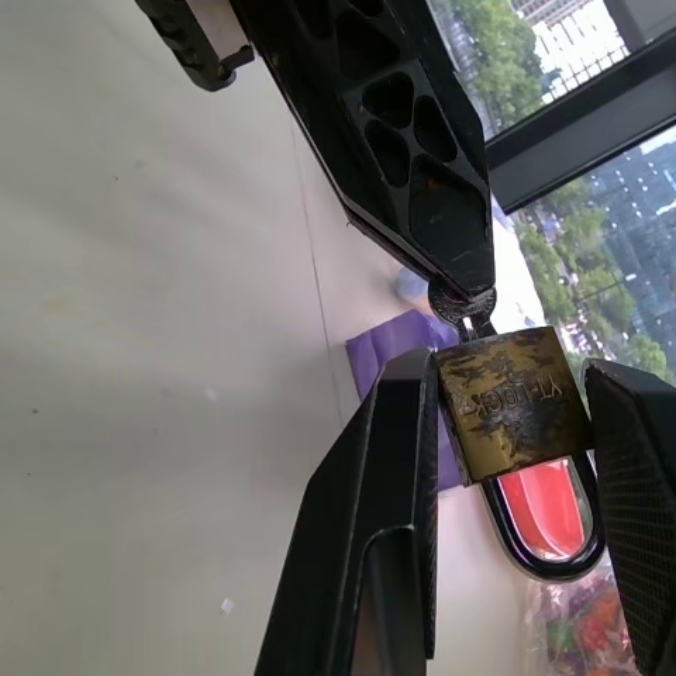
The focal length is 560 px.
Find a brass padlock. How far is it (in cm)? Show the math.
Pixel: (517, 416)
Edges: (493, 337), (530, 464)
Apparent size = √((530 − 493)² + (464 − 337)²) = 132 px
True size ≈ 2.4 cm
Distance = focal length × true size / apparent size = 560 × 2.4 / 132 = 10.2 cm
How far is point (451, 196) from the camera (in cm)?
9.9
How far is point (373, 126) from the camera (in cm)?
9.0
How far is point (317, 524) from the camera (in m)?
0.062
